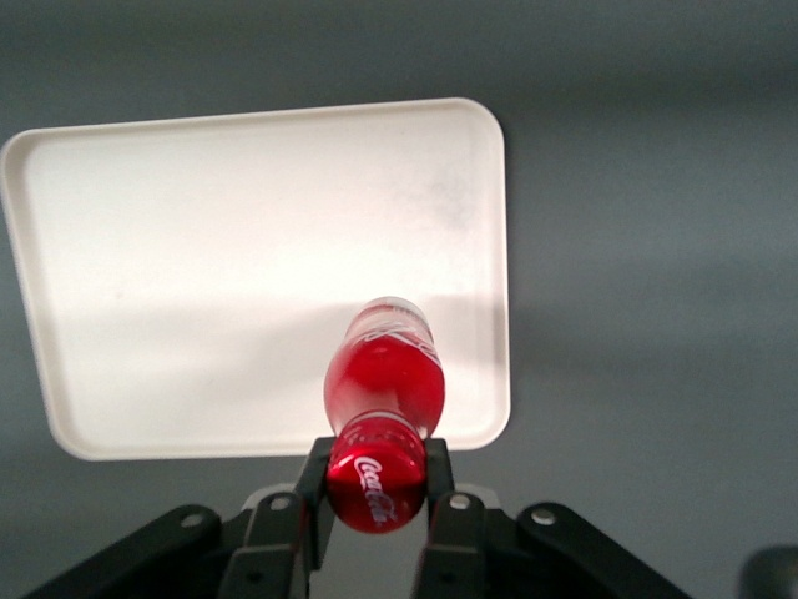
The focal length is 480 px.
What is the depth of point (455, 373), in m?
0.379
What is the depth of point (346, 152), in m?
0.352
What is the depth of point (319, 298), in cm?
37.3
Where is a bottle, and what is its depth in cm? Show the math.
Pixel: (383, 381)
Opposite edges: (327, 414), (440, 414)
Apparent size = 440 - 327 = 113 px
Physical size: about 4.4 cm
Depth = focal length * physical size / apparent size = 480 * 4.4 / 113 = 18.7 cm
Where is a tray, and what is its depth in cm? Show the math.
Pixel: (201, 256)
Opposite edges: (22, 288), (505, 272)
Apparent size = sqrt((505 - 22)^2 + (288 - 272)^2) = 483 px
Physical size: about 38.1 cm
Depth = focal length * physical size / apparent size = 480 * 38.1 / 483 = 37.9 cm
